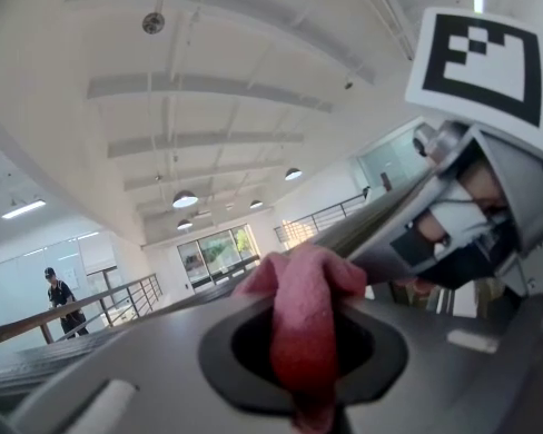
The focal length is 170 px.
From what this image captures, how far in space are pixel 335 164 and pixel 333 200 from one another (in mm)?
1283

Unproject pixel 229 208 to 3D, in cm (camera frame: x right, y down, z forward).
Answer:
(-167.7, -32.5, 668.3)

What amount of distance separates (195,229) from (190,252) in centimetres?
100.1

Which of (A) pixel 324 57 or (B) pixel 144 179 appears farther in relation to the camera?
(B) pixel 144 179

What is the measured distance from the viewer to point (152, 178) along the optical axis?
434.9 cm

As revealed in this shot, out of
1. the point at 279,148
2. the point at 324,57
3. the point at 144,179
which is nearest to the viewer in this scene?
the point at 324,57

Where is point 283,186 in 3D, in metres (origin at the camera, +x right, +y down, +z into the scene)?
(0.461, -1.239, 6.652)

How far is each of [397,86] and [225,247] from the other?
27.252ft

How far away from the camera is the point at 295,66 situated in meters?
2.555

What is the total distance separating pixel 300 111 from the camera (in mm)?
4166

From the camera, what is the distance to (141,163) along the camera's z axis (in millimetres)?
3585

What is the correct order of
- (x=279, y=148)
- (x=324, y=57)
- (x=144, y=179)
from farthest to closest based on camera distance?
1. (x=279, y=148)
2. (x=144, y=179)
3. (x=324, y=57)

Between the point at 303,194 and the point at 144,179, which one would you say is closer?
the point at 144,179

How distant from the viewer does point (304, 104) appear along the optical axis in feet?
12.000

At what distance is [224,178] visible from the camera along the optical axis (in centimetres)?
628.3

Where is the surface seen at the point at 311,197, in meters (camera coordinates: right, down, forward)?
(1.511, -0.747, 6.246)

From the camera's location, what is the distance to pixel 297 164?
6040 millimetres

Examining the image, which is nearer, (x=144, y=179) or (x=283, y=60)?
(x=283, y=60)

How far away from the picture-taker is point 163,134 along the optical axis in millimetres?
3171

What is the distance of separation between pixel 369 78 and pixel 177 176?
19.531 feet

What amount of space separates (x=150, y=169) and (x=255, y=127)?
3080 mm

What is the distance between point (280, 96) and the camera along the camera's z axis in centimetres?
324.4

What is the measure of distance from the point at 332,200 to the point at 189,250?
6.115 meters
